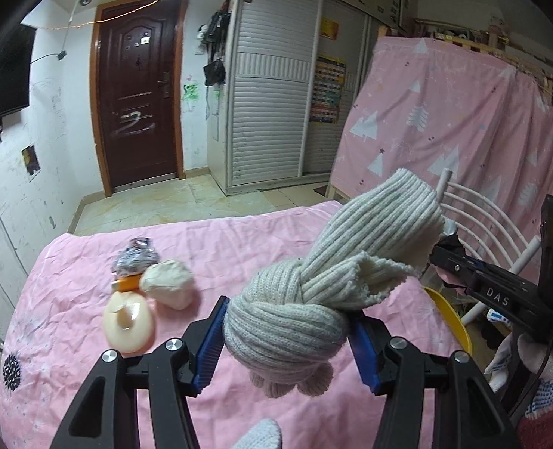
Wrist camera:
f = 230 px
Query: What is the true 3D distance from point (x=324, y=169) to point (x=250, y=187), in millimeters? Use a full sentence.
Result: The distance from point (x=324, y=169) to point (x=250, y=187) is 869 millimeters.
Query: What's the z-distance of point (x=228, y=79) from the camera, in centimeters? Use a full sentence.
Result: The range from the camera to point (x=228, y=79) is 142 centimeters.
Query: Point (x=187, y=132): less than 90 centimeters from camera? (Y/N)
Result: N
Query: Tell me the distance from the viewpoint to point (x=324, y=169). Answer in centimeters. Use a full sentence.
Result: In camera coordinates, point (x=324, y=169) has a depth of 241 centimeters.
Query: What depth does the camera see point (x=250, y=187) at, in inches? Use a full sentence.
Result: Point (x=250, y=187) appears at a camera distance of 81 inches.
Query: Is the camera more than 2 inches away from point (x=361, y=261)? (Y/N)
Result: Y
